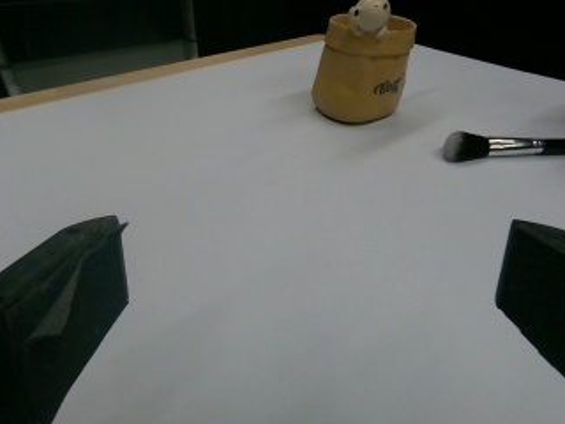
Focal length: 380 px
* **measured depth of the cup at (361, 73):** 0.317 m
* **more remote of point (428, 205) and point (426, 331):** point (428, 205)
* **farther one between point (495, 122) and point (357, 177):** point (495, 122)
* **further back: point (168, 76) or point (514, 115):** point (168, 76)
* **point (343, 112) distance to camera:** 0.338 m
* **distance from point (357, 177) to the cup at (361, 73):** 0.097 m
